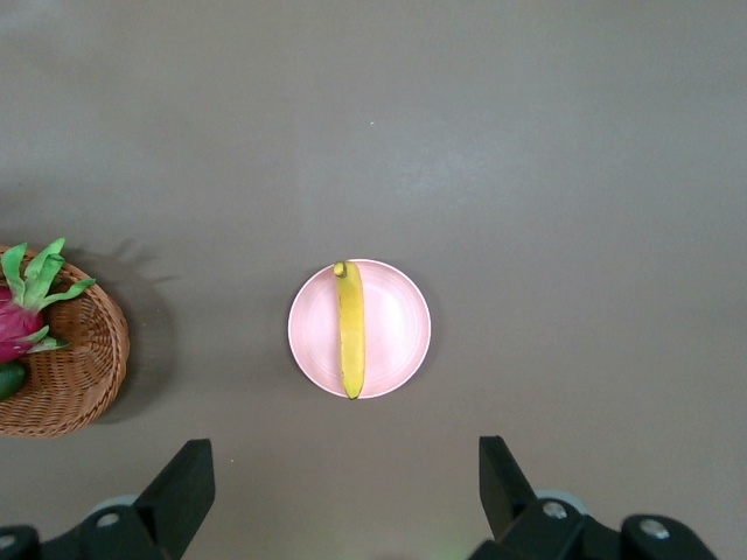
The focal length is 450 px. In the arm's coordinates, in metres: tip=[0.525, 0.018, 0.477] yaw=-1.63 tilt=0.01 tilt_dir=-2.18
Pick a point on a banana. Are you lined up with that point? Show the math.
Banana: pixel (350, 333)
Going straight down, the gripper lands at: (362, 288)
Error right in the picture ≈ -0.016 m
Error up in the picture ≈ -0.061 m
Picture right, in the arm's axes = (cos(yaw), sin(yaw)) = (cos(-1.63), sin(-1.63)) = (-0.059, -0.998)
Picture up, in the arm's axes = (-sin(yaw), cos(yaw)) = (0.998, -0.059)
Move = error right · picture right + error up · picture up = -0.016 · (-0.059, -0.998) + (-0.061) · (0.998, -0.059) = (-0.060, 0.020) m
Goal = tip + move = (0.525, 0.018) + (-0.060, 0.020) = (0.465, 0.038) m
Length of the move = √((-0.060)² + 0.020²) = 0.063 m
Lined up (within 0.02 m)? 0.063 ≥ 0.02, so no
